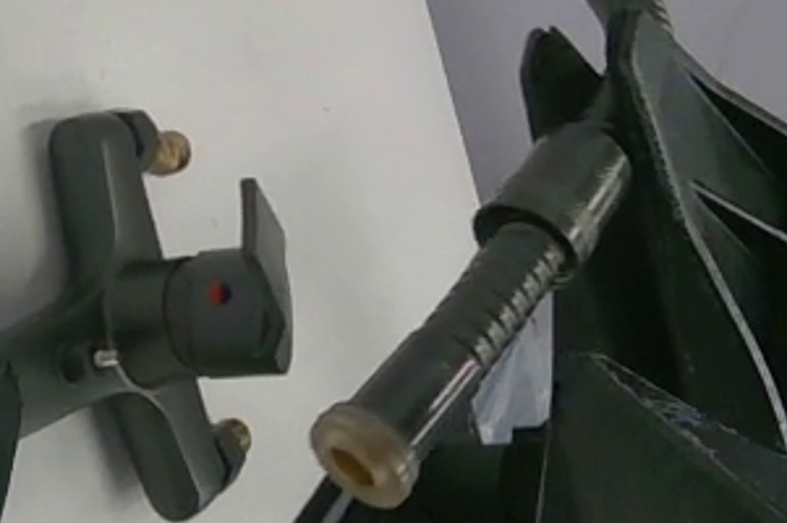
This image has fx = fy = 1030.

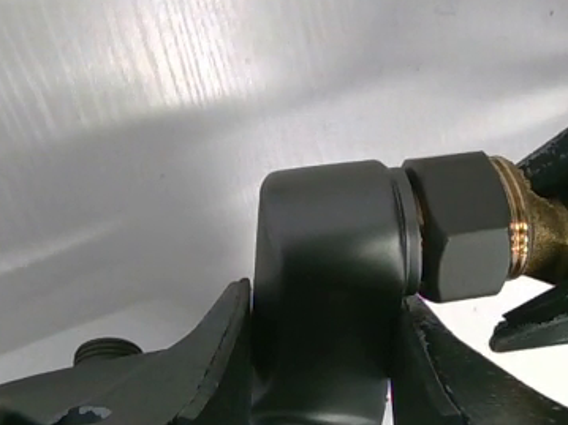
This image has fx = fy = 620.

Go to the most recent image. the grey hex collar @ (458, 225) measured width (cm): 1.6
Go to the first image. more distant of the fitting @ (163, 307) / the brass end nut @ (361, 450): fitting
